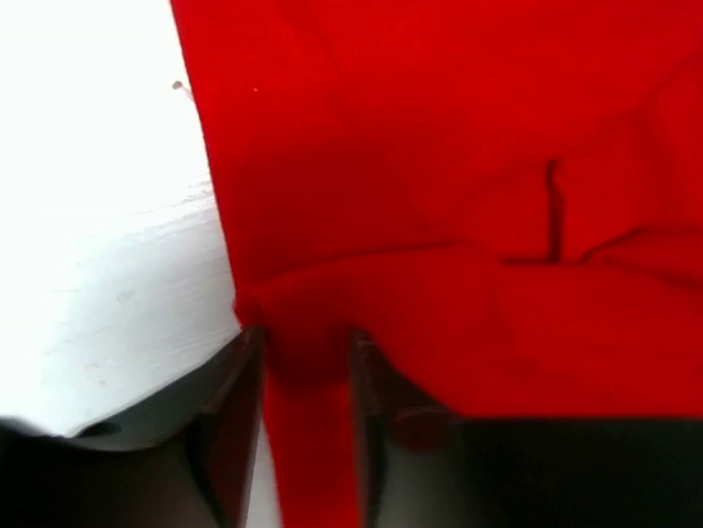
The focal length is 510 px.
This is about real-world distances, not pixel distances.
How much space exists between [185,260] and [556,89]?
0.470ft

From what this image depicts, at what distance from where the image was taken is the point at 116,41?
0.17 m

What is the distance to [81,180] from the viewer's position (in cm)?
17.2

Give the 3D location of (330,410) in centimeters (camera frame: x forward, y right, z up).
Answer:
(18.7, -0.8, -5.5)

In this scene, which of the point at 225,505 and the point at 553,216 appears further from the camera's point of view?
the point at 553,216

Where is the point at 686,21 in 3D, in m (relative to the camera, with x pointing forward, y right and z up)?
(0.180, 0.114, 0.083)

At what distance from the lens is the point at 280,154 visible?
0.17m

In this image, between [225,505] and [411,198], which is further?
[411,198]

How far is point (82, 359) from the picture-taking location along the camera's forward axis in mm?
184

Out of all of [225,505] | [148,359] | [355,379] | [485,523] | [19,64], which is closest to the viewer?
[485,523]

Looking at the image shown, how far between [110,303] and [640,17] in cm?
21.2

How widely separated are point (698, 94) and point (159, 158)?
19.3 cm

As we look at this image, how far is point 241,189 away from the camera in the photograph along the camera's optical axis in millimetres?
168

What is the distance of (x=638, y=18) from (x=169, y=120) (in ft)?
0.54

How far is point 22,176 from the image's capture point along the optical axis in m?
0.17

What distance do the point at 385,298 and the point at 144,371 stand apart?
3.83 inches

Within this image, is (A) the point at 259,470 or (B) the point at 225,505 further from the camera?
(A) the point at 259,470

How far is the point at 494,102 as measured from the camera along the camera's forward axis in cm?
17.5

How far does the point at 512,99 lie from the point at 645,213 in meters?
0.07

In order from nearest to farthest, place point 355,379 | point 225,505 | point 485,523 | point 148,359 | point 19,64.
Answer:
point 485,523
point 225,505
point 355,379
point 19,64
point 148,359

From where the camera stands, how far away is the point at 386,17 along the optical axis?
166 mm

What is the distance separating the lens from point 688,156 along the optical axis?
189 millimetres

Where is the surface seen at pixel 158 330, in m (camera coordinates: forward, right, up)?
(0.187, -0.073, -0.025)
